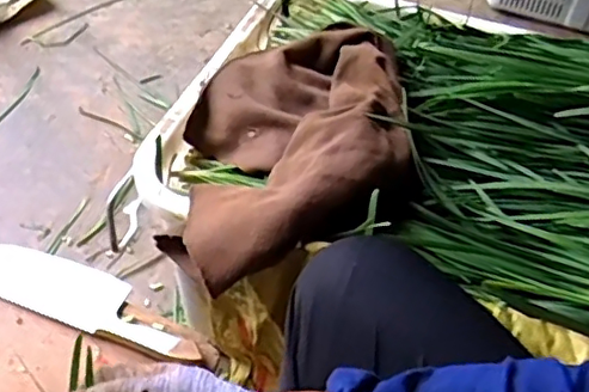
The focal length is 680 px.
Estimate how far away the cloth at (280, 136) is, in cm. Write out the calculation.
Endpoints: (159, 248), (404, 129)
Real size ≈ 29.9 cm
Size in the image = sqrt((404 - 159)^2 + (248 - 129)^2) = 272 px
Depth = focal length * real size / size in the image = 680 * 29.9 / 272 = 74.8 cm
